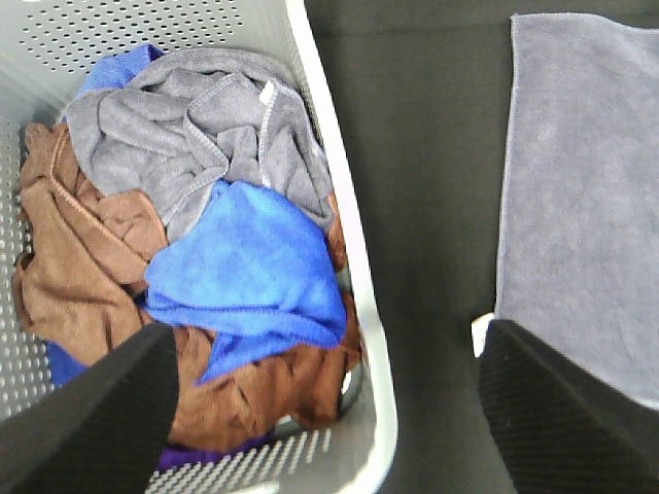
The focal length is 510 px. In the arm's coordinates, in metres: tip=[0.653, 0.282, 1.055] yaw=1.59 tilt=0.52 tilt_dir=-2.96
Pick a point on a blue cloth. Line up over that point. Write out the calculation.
Blue cloth: at (248, 267)
Where the gripper would land: (349, 320)
Error right in the picture ≈ -0.075 m
Error up in the picture ≈ 0.038 m
Picture right, in the arm's axes = (cos(yaw), sin(yaw)) = (cos(1.59), sin(1.59)) = (-0.019, 1.000)
Picture up, in the arm's axes = (-sin(yaw), cos(yaw)) = (-1.000, -0.019)
Move = error right · picture right + error up · picture up = -0.075 · (-0.019, 1.000) + 0.038 · (-1.000, -0.019) = (-0.037, -0.076) m
Target = tip + move = (0.653, 0.282) + (-0.037, -0.076) = (0.616, 0.206) m
Length of the move = √((-0.037)² + (-0.076)²) = 0.085 m
Lined up already (within 0.02 m)? 0.085 ≥ 0.02, so no
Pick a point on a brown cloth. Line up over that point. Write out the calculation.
Brown cloth: at (73, 258)
Where the gripper would land: (349, 320)
Error right in the picture ≈ -0.206 m
Error up in the picture ≈ 0.042 m
Picture right, in the arm's axes = (cos(yaw), sin(yaw)) = (cos(1.59), sin(1.59)) = (-0.019, 1.000)
Picture up, in the arm's axes = (-sin(yaw), cos(yaw)) = (-1.000, -0.019)
Move = error right · picture right + error up · picture up = -0.206 · (-0.019, 1.000) + 0.042 · (-1.000, -0.019) = (-0.038, -0.207) m
Target = tip + move = (0.653, 0.282) + (-0.038, -0.207) = (0.615, 0.075) m
Length of the move = √((-0.038)² + (-0.207)²) = 0.210 m
Lined up already (within 0.02 m)? 0.210 ≥ 0.02, so no
